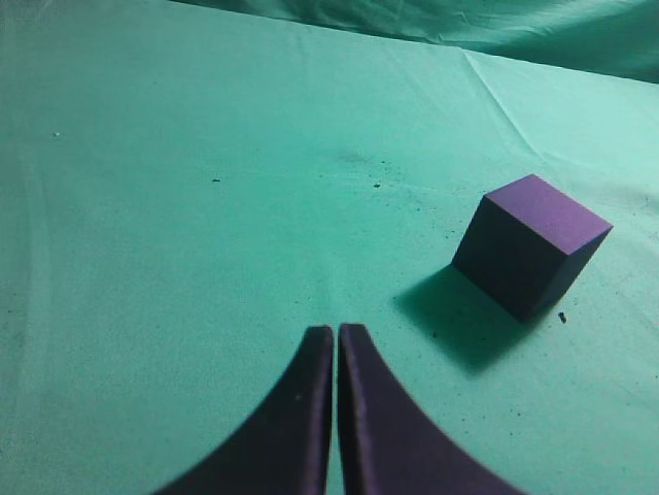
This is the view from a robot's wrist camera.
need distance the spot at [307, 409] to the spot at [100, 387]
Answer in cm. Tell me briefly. The distance from the spot at [307, 409] to the spot at [100, 387] is 19.1 cm.
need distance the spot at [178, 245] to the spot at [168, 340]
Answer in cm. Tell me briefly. The distance from the spot at [178, 245] to the spot at [168, 340] is 7.2 cm.
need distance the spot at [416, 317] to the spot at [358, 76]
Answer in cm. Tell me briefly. The distance from the spot at [416, 317] to the spot at [358, 76] is 32.8 cm.
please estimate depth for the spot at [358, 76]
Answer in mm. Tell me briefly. The camera sees the spot at [358, 76] at a depth of 549 mm.
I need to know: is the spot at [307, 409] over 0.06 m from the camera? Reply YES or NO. YES
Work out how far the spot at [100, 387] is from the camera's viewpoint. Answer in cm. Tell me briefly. The spot at [100, 387] is at a depth of 23.6 cm.
